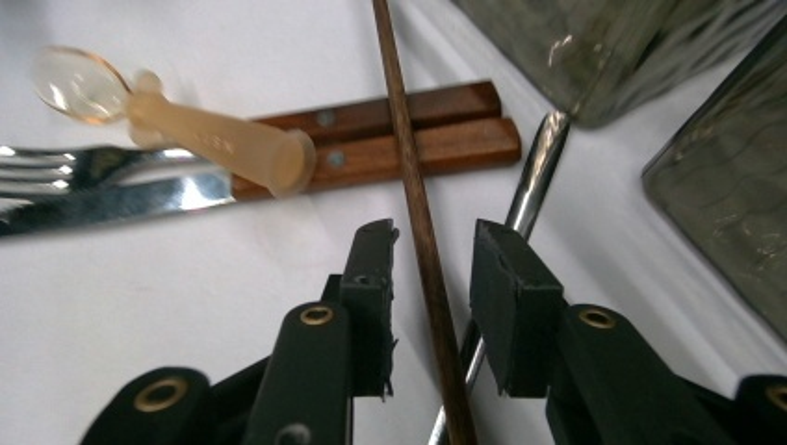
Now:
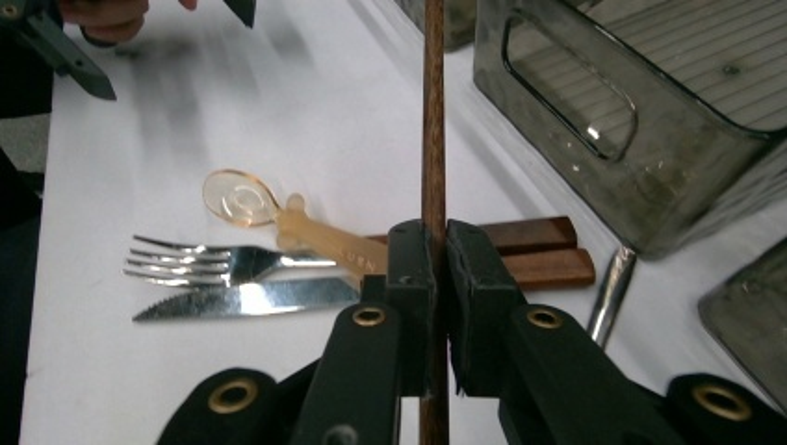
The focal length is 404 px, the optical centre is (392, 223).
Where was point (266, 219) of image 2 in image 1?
[118, 111]
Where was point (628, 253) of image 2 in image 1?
[560, 118]
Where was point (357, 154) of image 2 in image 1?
[240, 29]
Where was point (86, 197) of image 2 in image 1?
out of view
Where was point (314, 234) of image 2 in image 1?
[168, 118]
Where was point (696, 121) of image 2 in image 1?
out of view
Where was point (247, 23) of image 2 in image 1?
out of view
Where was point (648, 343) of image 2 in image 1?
[582, 224]
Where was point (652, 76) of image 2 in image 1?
out of view
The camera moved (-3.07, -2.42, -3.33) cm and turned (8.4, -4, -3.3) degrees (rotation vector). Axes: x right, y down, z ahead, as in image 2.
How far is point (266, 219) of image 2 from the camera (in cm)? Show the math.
Match in image 1: (118, 111)
Lens distortion: small
Corrected for the turn = (118, 111) rotated by (-8.4, 4, 3.3) degrees = (170, 162)
Parallax in x = 170 - 266 = -96 px
Pixels from centre = 170 - 392 = -222 px
Depth = (focal length × move right - pixels from centre × move ahead) / parallax = (404 × (-3.07) - (-222) × (-3.33)) / (-96) = (-1240.28 - 739.26) / (-96) = -1979.54 / (-96) = 20.6 cm
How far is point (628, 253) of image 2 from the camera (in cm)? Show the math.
Match in image 1: (560, 118)
Lens distortion: small
Corrected for the turn = (560, 118) rotated by (-8.4, 4, 3.3) degrees = (594, 188)
Parallax in y = 188 - 253 = -65 px
Pixels from centre = 188 - 223 = -35 px
Depth = (focal length × move down - pixels from centre × move ahead) / parallax = (404 × (-2.42) - (-35) × (-3.33)) / (-65) = (-977.68 - 116.55) / (-65) = -1094.23 / (-65) = 16.8 cm
